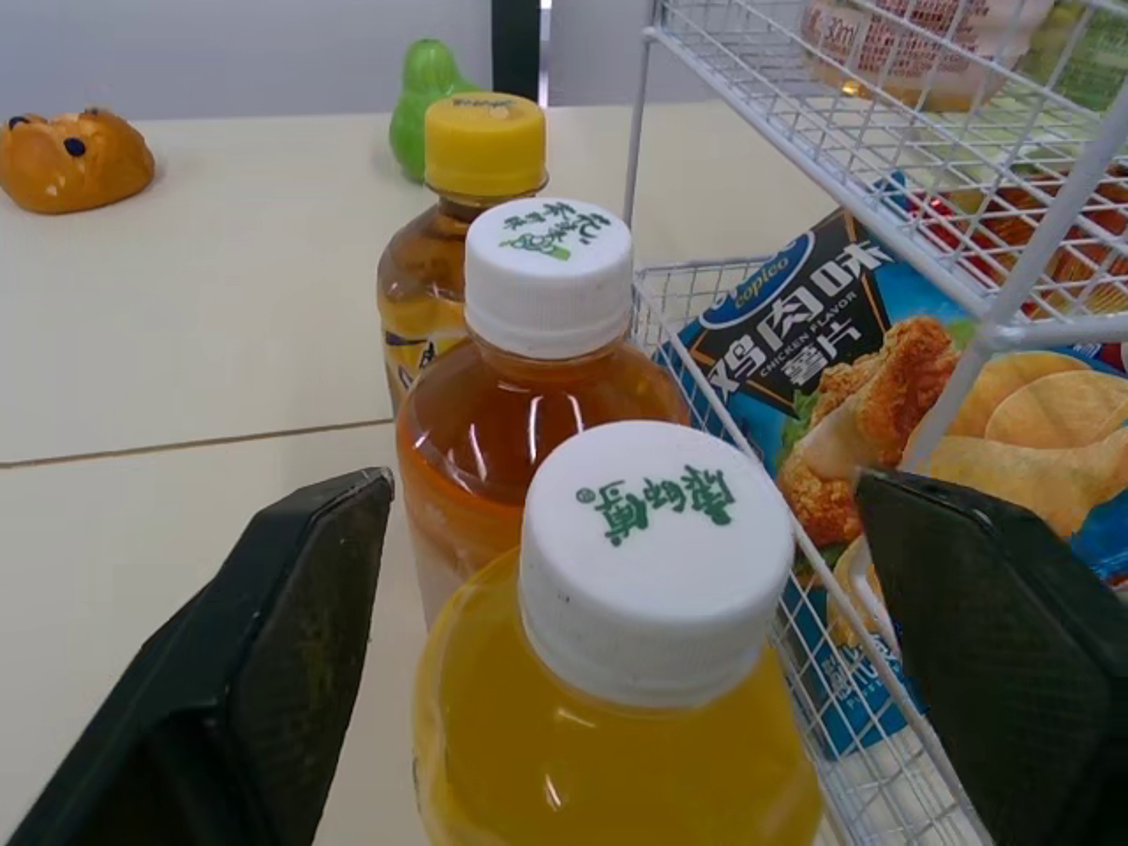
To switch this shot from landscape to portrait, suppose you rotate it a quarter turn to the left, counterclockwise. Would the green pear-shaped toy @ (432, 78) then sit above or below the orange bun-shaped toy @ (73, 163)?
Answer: above
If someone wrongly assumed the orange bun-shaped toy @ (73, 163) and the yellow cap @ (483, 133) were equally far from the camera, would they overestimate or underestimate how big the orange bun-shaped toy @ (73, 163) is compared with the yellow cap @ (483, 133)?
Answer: underestimate
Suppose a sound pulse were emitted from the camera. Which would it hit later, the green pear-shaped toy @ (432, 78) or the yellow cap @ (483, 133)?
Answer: the green pear-shaped toy
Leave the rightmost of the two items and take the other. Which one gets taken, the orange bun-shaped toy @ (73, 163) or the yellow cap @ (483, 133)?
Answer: the orange bun-shaped toy
